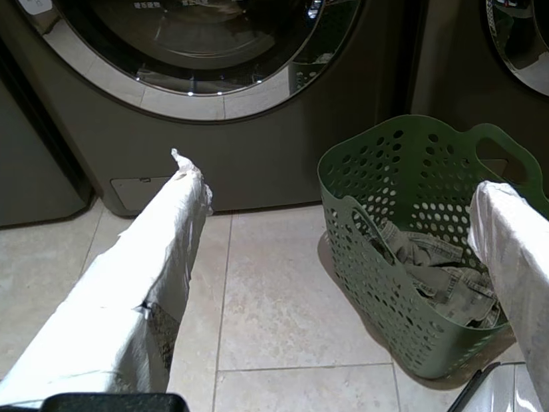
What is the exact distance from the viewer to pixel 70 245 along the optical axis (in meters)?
1.043

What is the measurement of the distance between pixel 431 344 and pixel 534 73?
1.653 feet

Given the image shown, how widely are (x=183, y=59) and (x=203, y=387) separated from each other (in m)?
0.592

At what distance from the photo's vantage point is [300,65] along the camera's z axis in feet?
2.496

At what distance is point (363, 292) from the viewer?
2.510 feet

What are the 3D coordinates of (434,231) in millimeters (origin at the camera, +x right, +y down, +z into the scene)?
(335, 52, 884)

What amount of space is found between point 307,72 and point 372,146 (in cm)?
17.7

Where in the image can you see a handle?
(506,154)

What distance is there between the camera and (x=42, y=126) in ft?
2.962

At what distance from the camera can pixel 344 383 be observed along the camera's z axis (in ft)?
2.546

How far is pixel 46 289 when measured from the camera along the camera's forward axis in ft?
3.188

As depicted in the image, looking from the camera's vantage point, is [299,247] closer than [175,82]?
No

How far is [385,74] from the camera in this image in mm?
795

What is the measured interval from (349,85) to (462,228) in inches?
13.83

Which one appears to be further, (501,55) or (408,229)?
(408,229)

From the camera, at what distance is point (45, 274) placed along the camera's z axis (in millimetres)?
998

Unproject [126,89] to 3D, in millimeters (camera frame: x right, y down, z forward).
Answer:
(-262, -206, 774)

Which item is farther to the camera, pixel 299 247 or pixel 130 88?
pixel 299 247
